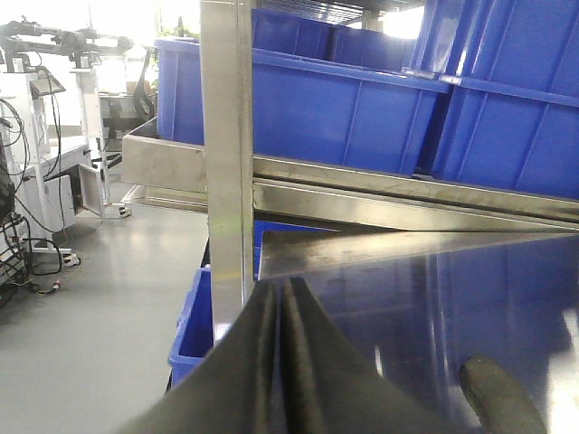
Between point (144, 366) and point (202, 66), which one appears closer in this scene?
point (202, 66)

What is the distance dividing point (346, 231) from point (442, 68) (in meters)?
0.334

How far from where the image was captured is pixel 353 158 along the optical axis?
0.756m

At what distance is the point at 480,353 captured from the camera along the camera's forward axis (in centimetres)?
39.0

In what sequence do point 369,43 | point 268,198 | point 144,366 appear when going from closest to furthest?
point 268,198
point 369,43
point 144,366

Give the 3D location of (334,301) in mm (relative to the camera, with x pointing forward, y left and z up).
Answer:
(465, -58, -109)

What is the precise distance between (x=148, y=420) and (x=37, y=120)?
2.531 meters

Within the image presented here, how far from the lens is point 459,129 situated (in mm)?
706

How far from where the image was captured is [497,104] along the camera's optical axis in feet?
2.261

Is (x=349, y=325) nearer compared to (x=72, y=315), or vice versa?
(x=349, y=325)

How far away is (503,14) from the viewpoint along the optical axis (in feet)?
2.133

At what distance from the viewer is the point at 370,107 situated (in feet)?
2.368

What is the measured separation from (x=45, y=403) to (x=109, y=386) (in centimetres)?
18.9

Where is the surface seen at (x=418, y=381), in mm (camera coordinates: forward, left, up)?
(357, -111, -147)

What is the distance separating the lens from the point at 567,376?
361 millimetres

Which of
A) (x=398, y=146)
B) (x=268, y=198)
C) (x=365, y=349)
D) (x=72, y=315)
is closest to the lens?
(x=365, y=349)

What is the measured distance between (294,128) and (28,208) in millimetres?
1858

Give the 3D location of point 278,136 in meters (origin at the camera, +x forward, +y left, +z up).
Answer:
(0.740, 0.000, 0.100)

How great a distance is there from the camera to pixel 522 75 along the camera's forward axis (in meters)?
0.678

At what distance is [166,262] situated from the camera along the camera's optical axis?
2332 millimetres

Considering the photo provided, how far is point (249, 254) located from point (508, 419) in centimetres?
39.8

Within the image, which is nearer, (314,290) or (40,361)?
(314,290)

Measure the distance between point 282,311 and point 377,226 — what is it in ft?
1.866
